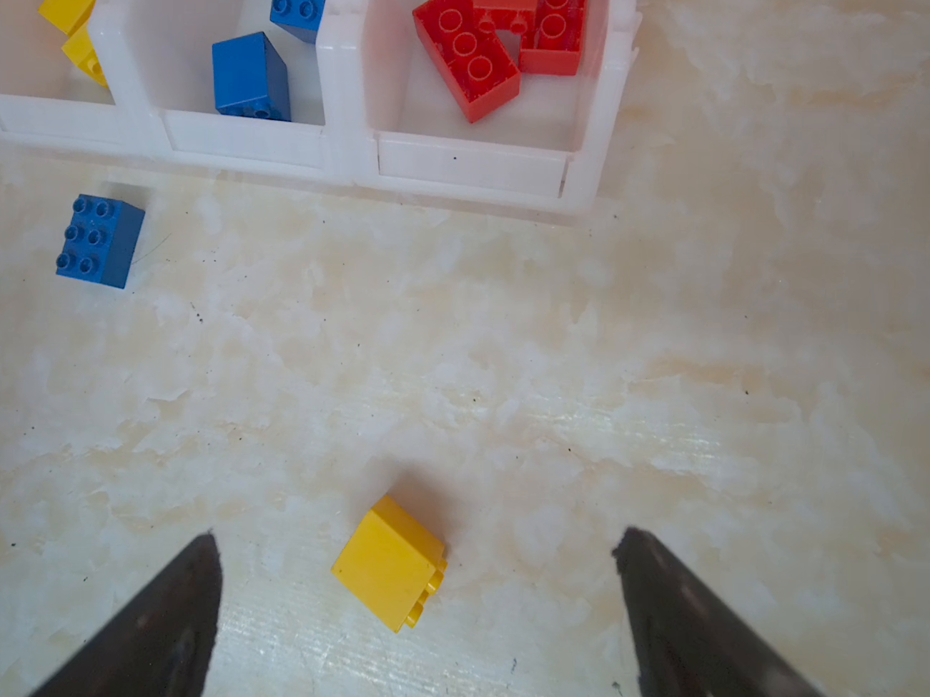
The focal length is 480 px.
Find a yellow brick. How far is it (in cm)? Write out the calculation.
Location: (390, 570)
Opposite edges: (354, 533), (429, 596)
Size in the image = √((429 - 354)² + (596 - 533)²) = 98 px
True size ≈ 4.1 cm
Depth = focal length · true size / size in the image = 480 · 4.1 / 98 = 20.1 cm
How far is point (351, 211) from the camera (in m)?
0.28
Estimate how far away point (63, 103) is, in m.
0.27
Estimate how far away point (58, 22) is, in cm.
30.0
